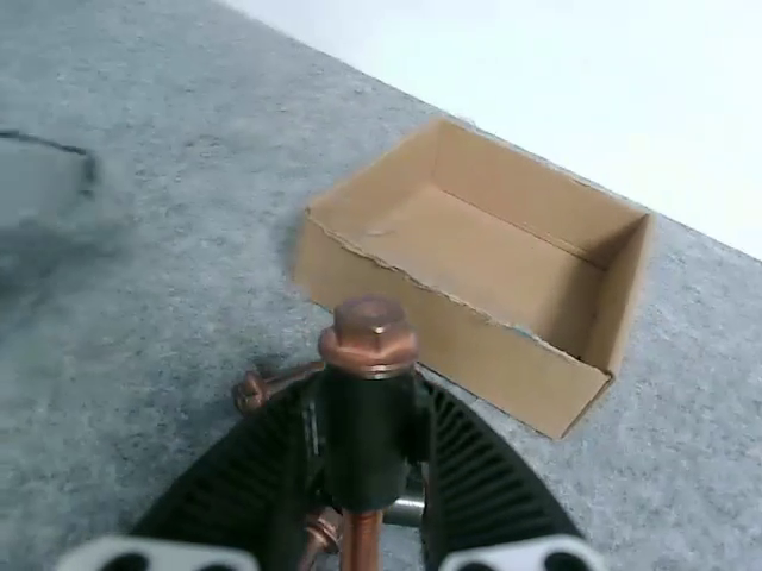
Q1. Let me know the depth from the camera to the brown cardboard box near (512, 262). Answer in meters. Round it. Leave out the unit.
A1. 0.33

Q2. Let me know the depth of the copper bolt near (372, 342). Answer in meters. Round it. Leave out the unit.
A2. 0.11

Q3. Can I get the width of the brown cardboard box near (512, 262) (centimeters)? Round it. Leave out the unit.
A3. 15

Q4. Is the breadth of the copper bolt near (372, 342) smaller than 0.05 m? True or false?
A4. true

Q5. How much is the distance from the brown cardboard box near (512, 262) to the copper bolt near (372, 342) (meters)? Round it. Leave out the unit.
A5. 0.24

